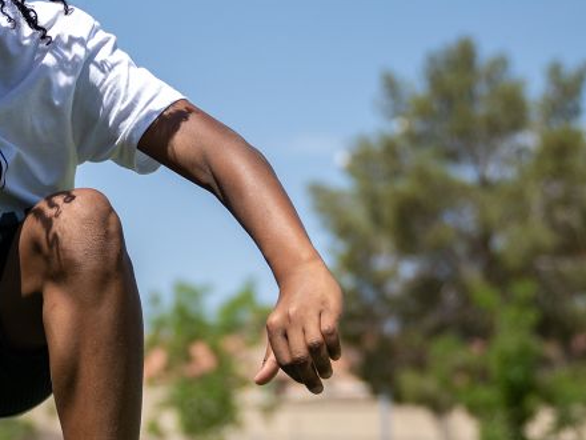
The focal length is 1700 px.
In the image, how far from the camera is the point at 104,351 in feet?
10.2

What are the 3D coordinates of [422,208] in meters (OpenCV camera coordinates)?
(2.70, -0.24, 35.76)

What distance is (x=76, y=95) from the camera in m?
3.48

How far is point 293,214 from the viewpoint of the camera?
3105 millimetres

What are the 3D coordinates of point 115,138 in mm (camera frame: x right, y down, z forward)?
(-361, -167, 3439)

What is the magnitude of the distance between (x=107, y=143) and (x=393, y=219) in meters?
32.3

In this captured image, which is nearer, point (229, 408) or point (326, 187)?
point (229, 408)

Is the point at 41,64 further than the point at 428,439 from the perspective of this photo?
No

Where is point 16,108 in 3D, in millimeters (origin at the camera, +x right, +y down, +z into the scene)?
(-559, -225, 3413)

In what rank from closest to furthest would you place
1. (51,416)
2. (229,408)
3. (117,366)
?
(117,366), (229,408), (51,416)

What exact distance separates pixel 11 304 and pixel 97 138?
0.40m

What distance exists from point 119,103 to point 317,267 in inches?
27.6

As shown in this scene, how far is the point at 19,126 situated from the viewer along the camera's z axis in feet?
11.2

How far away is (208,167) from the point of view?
3.25m

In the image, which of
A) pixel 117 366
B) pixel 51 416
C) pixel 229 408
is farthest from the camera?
pixel 51 416

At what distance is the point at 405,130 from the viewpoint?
123 ft

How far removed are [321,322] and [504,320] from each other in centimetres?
2058

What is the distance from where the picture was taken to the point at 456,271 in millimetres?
36450

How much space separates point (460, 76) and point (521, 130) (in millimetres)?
1775

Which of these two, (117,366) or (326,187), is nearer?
(117,366)

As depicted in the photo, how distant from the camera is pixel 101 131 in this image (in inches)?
136

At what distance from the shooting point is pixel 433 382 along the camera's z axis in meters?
30.3

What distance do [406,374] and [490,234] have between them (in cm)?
613
